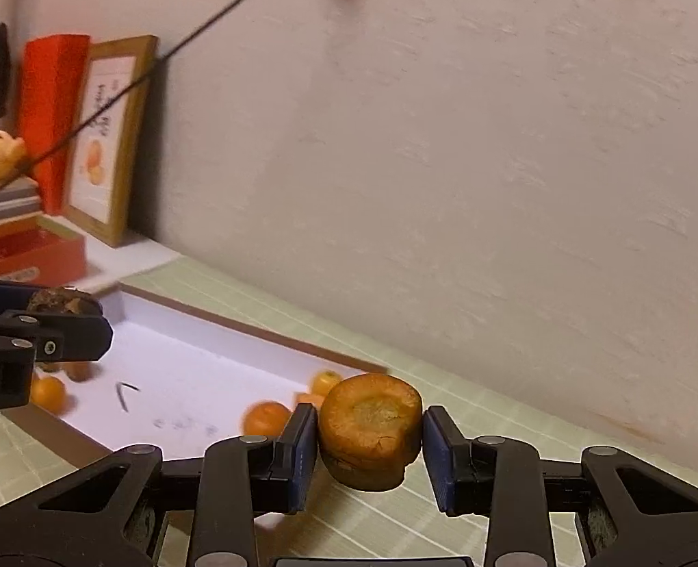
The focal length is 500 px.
Question: distance from camera to point (52, 385)?
1) 612 millimeters 2) 983 millimeters 3) 381 millimeters 4) 1578 millimeters
Answer: 3

Question: Find the distance between point (450, 478) and the camera.
1) 190 millimeters 2) 721 millimeters 3) 370 millimeters 4) 97 millimeters
Answer: 4

Question: What depth does the camera see point (211, 399) at?
1) 209 millimeters 2) 941 millimeters 3) 1996 millimeters 4) 443 millimeters
Answer: 4

Question: Is it the case that point (187, 145) is closer to the camera than point (336, 377)?
1) Yes 2) No
Answer: 2

Question: Give me the depth of point (35, 4).
1) 1078 millimeters 2) 728 millimeters
Answer: 1

Question: Check whether the distance from the camera to point (596, 492) is below 40 millimeters.
1) Yes 2) No
Answer: 2

Question: Work out how far point (187, 145) is from point (211, 399).
1) 813 millimeters 2) 262 millimeters 3) 461 millimeters 4) 1433 millimeters
Answer: 3

